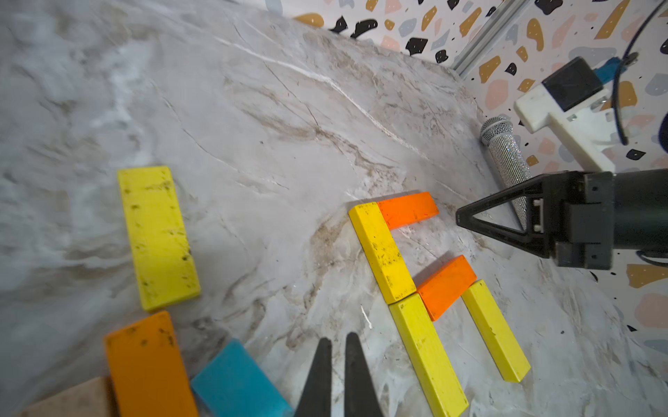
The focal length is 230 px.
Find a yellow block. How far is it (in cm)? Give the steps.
Pixel: (165, 272)
Opposite edges: (145, 167), (172, 304)
Apparent size = √((172 - 145)² + (304 - 167)²) = 140 px
True size ≈ 9.0 cm
Depth = focal length · true size / apparent size = 230 · 9.0 / 140 = 14.8 cm
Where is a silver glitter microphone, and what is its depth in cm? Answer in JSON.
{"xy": [497, 139], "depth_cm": 41.5}
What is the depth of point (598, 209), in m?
0.17
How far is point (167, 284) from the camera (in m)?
0.14
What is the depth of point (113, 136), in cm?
17.6
